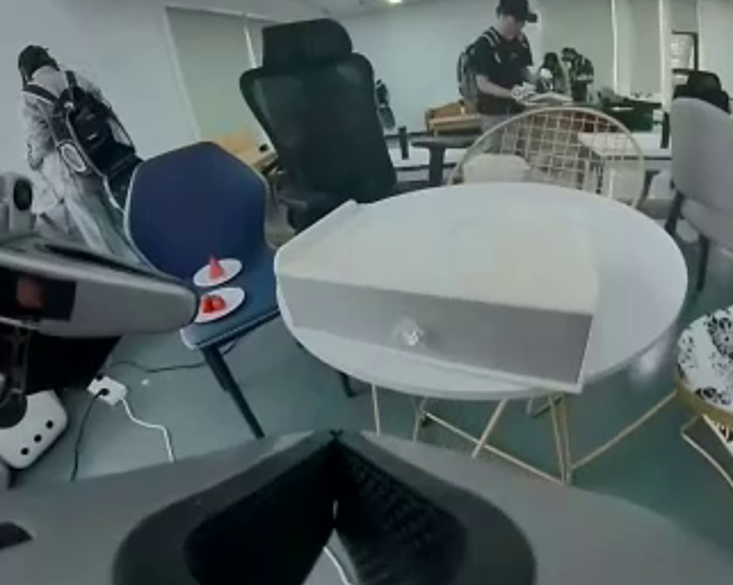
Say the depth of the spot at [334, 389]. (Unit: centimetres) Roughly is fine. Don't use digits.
one hundred fifteen centimetres
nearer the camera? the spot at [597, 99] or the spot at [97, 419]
the spot at [97, 419]
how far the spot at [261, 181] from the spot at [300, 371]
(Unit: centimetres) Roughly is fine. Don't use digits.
sixty-eight centimetres
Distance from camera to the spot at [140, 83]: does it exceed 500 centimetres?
nope
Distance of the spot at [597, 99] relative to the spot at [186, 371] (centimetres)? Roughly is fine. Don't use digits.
six hundred twenty-nine centimetres
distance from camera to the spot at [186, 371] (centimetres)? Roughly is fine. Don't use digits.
one hundred thirty-four centimetres
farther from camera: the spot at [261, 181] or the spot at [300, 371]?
the spot at [300, 371]
